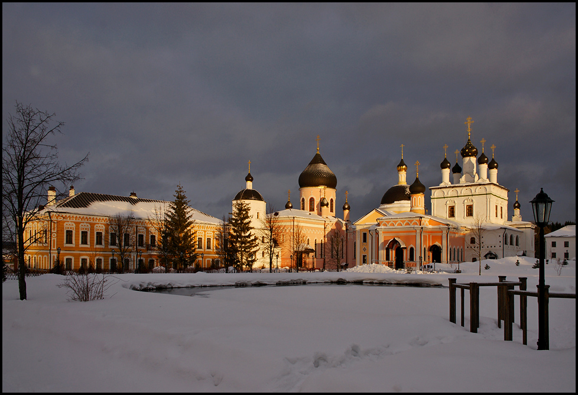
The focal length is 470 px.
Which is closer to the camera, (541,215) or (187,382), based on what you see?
(187,382)

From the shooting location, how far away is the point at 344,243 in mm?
56062

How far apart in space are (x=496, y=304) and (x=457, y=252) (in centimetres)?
3210

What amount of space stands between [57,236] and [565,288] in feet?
113

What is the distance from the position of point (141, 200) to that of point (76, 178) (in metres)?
33.8

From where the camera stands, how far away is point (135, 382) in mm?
6637

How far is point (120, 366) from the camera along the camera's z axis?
23.9 feet

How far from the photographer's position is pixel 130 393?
6.30m

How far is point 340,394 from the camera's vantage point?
5.65 metres

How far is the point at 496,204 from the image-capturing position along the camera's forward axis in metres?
51.6

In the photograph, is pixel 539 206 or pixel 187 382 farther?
pixel 539 206

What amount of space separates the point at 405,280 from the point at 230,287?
10101mm

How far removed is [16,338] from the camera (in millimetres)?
9336

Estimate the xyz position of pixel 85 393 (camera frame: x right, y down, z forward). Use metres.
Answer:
(-2.75, 2.66, 6.33)

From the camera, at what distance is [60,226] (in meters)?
36.9

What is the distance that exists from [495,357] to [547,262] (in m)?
34.0

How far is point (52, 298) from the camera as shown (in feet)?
42.1

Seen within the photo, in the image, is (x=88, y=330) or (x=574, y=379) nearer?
(x=574, y=379)

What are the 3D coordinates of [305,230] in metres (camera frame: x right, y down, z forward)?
(1.74, 3.57, 49.94)

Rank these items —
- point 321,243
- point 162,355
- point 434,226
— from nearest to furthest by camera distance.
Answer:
point 162,355 < point 434,226 < point 321,243

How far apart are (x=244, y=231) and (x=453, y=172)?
2671 centimetres

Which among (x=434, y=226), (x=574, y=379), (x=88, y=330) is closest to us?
(x=574, y=379)

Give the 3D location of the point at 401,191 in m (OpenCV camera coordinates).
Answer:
(13.19, -0.73, 54.69)
